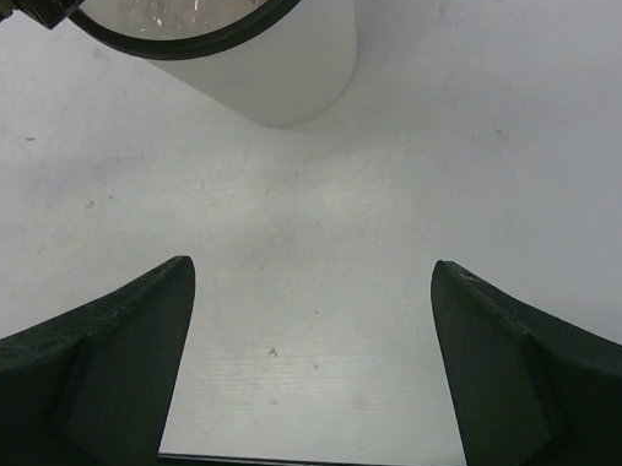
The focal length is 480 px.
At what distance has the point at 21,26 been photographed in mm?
568

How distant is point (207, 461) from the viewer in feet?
1.67

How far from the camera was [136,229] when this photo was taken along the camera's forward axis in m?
0.53

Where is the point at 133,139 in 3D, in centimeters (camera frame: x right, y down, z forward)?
(-19.8, -10.5, 53.5)

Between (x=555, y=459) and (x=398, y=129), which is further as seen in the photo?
(x=398, y=129)

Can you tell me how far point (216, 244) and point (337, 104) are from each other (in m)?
0.19

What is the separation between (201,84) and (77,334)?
0.910 ft

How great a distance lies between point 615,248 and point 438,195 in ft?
0.55

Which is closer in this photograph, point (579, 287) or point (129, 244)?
point (579, 287)

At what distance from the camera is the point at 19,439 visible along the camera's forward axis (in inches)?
2.56

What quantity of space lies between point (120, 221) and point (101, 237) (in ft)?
0.10

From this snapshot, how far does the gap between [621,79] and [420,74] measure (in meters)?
0.19

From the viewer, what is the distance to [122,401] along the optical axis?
0.322 ft

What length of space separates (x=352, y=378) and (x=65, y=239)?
1.152 feet

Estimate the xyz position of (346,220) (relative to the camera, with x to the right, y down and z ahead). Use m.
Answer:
(0.036, -0.013, 0.488)

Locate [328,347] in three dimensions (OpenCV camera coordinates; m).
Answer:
(0.017, 0.114, 0.488)

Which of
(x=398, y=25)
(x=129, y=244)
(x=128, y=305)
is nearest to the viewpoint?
(x=128, y=305)

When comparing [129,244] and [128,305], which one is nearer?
[128,305]

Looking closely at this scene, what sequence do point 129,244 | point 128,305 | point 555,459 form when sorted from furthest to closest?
point 129,244 > point 128,305 > point 555,459

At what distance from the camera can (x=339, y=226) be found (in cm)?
48.9

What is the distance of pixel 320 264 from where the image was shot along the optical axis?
1.614 ft

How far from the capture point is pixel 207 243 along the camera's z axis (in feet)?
1.69

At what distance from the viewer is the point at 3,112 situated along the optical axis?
569 mm
